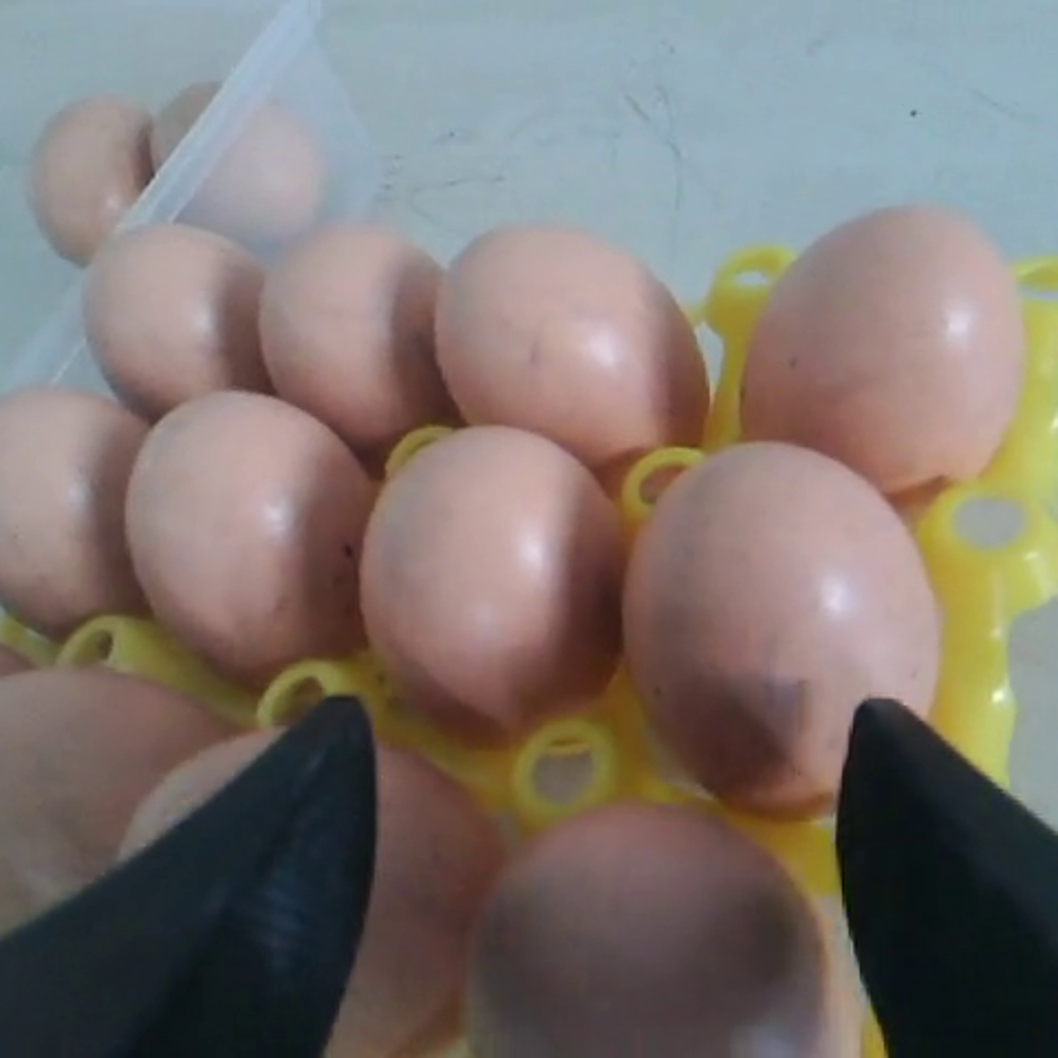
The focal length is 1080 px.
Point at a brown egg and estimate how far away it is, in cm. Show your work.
Position in the image: (882, 364)
Opposite edges: (772, 293), (1019, 393)
Size in pixels = √((1019 − 772)² + (393 − 293)²) = 266 px
Physical size ≈ 4.0 cm
Depth = focal length × physical size / size in pixels = 1080 × 4.0 / 266 = 16.2 cm
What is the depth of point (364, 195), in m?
0.34
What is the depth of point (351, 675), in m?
0.18
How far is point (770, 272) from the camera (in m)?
0.20
